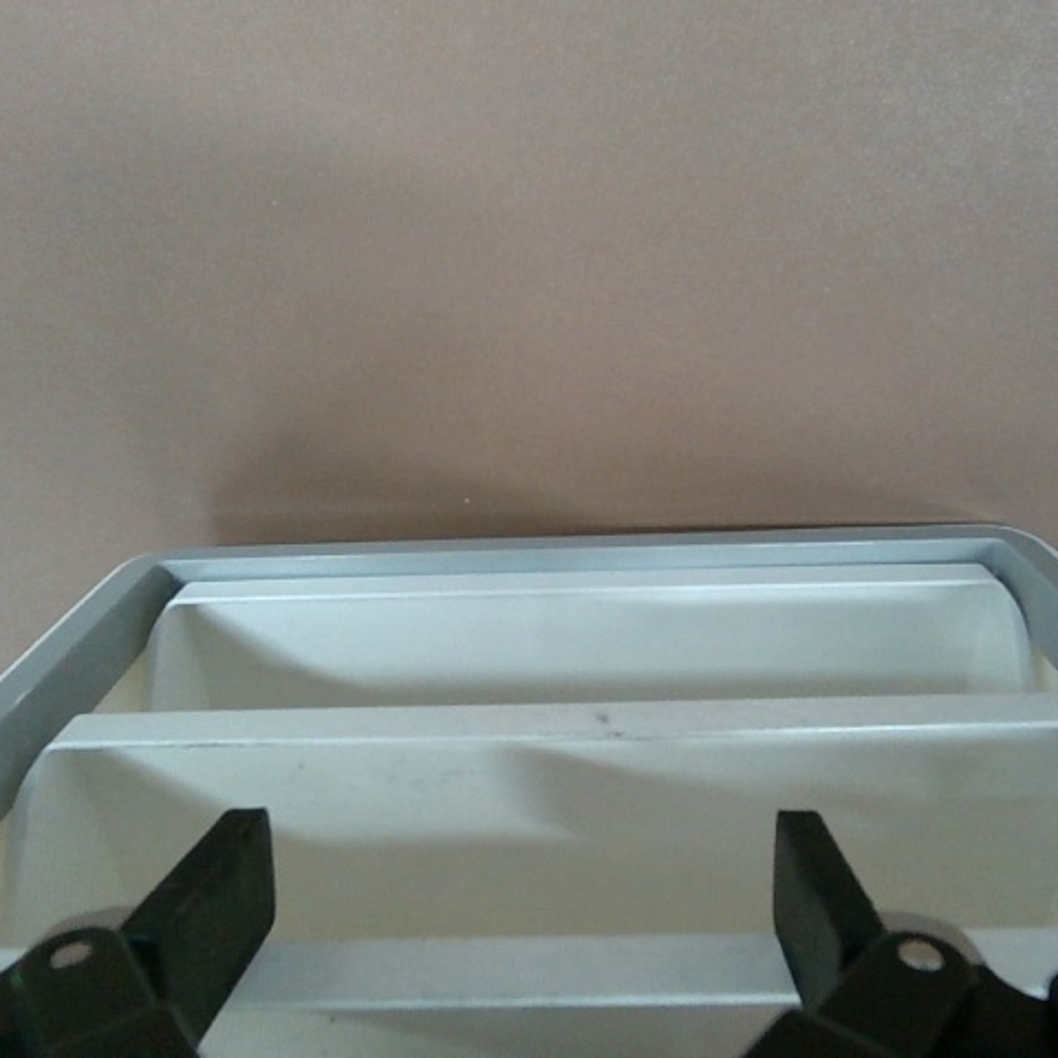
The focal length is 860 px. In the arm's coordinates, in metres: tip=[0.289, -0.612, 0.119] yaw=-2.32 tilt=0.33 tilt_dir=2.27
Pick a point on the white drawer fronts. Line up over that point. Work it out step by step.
White drawer fronts: pixel (594, 772)
Where the gripper would land: (524, 861)
Offset right in the image ≈ 0.013 m
Offset up in the image ≈ -0.005 m (measured in the arm's xy plane; from this camera angle, the point appears above the landing spot)
Image right, in the arm's axes = (cos(yaw), sin(yaw)) = (cos(-2.32), sin(-2.32)) = (-0.681, -0.732)
Image up, in the arm's axes = (-sin(yaw), cos(yaw)) = (0.732, -0.681)
Move = offset right × image right + offset up × image up = 0.013 × (-0.681, -0.732) + (-0.005) × (0.732, -0.681) = (-0.013, -0.006) m
New position = tip + move = (0.289, -0.612) + (-0.013, -0.006) = (0.276, -0.618) m
Length of the move = √((-0.013)² + (-0.006)²) = 0.014 m
Lined up to begin with (within 0.02 m)? 0.014 < 0.02, so yes
